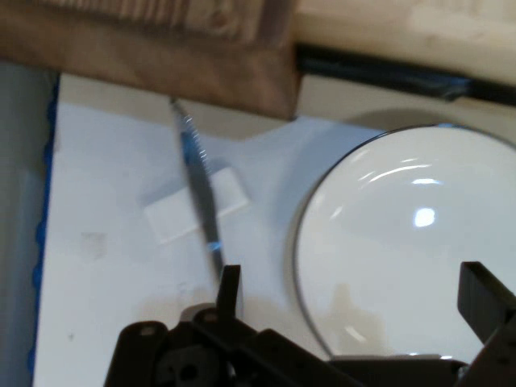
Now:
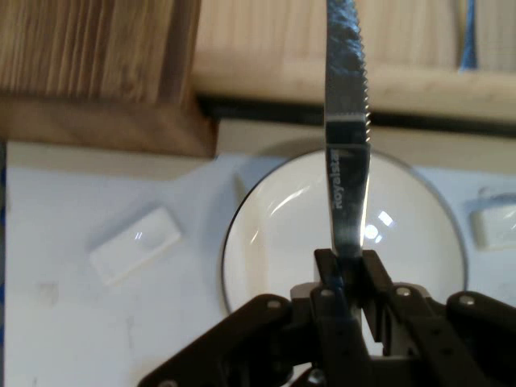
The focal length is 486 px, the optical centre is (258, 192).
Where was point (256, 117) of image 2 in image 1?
[360, 76]
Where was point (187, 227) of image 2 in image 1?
[253, 195]
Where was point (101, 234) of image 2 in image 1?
[158, 189]
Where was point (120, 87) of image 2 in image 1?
[210, 19]
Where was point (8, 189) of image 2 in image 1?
[61, 126]
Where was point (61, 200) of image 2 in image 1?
[118, 145]
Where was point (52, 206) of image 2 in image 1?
[106, 151]
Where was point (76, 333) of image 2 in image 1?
[119, 293]
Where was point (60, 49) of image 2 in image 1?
out of view
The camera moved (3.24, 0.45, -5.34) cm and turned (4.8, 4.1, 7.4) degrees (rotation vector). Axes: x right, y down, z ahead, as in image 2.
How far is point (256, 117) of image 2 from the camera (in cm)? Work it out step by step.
In image 1: (360, 76)
Lens distortion: small
Corrected for the turn = (360, 76) rotated by (-4.8, -4.1, -7.4) degrees = (310, 110)
Parallax in x = 310 − 256 = 54 px
Pixels from centre = 310 − 258 = 52 px
Depth = (focal length × move right − pixels from centre × move ahead) / parallax = (486 × 3.24 − 52 × (-5.34)) / 54 = (1574.64 − (-277.68)) / 54 = 1852.32 / 54 = 34.3 cm
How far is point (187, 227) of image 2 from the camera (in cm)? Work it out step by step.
In image 1: (253, 195)
Lens distortion: small
Corrected for the turn = (253, 195) rotated by (-4.8, -4.1, -7.4) degrees = (221, 239)
Parallax in x = 221 − 187 = 34 px
Pixels from centre = 221 − 258 = -37 px
Depth = (focal length × move right − pixels from centre × move ahead) / parallax = (486 × 3.24 − (-37) × (-5.34)) / 34 = (1574.64 − 197.58) / 34 = 1377.06 / 34 = 40.5 cm
